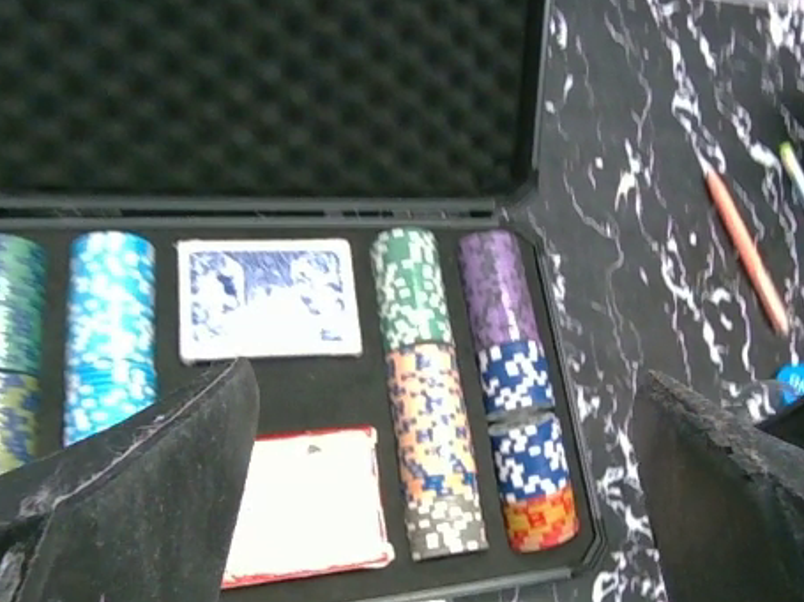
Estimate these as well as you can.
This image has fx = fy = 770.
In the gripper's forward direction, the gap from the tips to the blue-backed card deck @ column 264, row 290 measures 175mm.
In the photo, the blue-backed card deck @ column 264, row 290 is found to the left of the gripper.
